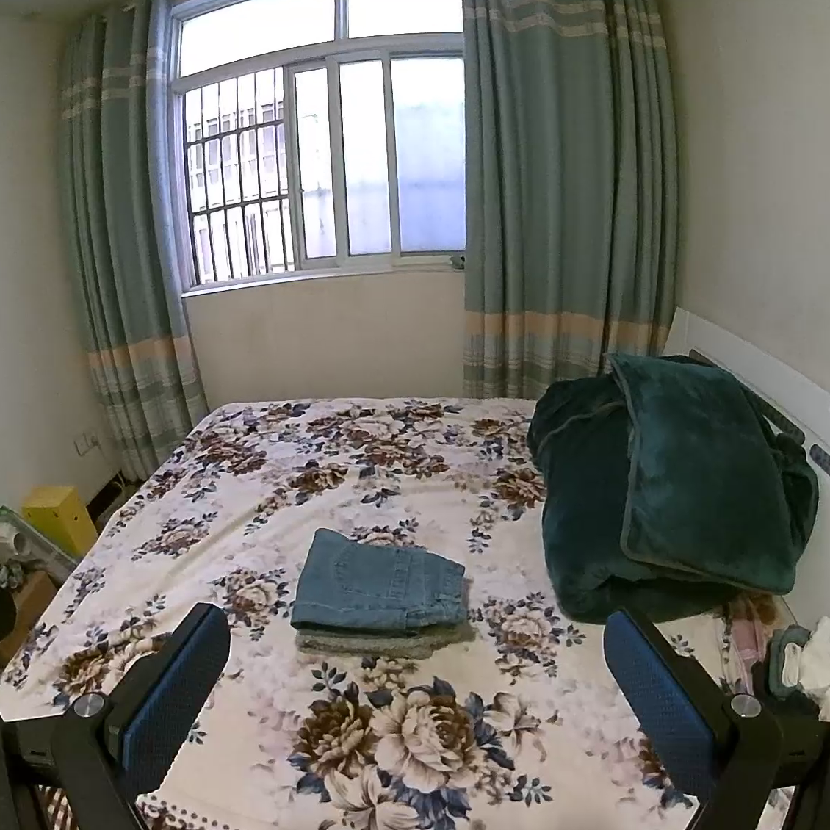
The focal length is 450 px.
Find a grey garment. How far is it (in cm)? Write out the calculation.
Location: (363, 590)
Edge pixels: (299, 577), (463, 595)
Size in the image = √((463 − 299)² + (595 − 577)²) = 165 px
Real size ≈ 29.8 cm
Depth = focal length × real size ÷ size in the image = 450 × 29.8 ÷ 165 = 81.3 cm
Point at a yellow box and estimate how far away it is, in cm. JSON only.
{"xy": [53, 510], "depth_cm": 140.1}
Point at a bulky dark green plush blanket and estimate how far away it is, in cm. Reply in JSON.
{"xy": [677, 504], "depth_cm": 70.4}
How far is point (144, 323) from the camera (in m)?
1.734
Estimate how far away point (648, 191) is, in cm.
128.9
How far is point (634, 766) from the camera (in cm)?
54.8
